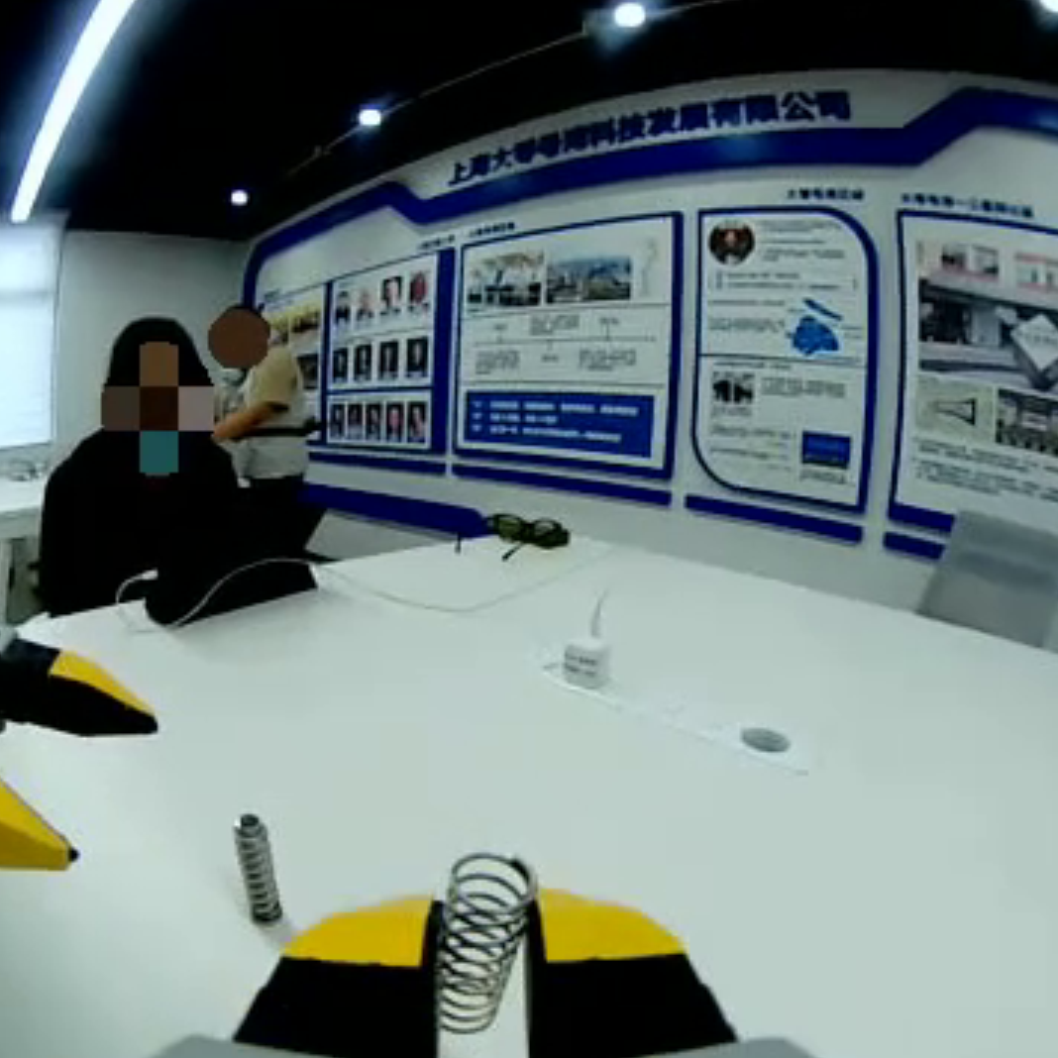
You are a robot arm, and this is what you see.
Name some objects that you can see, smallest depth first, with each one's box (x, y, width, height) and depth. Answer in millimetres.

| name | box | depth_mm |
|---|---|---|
| black laptop | [143, 493, 178, 134] | 735 |
| black sunglasses | [484, 514, 87, 45] | 1114 |
| blue white wall poster | [692, 208, 182, 300] | 1892 |
| blue white wall poster | [455, 214, 223, 259] | 2469 |
| blue white wall poster | [324, 256, 116, 196] | 3341 |

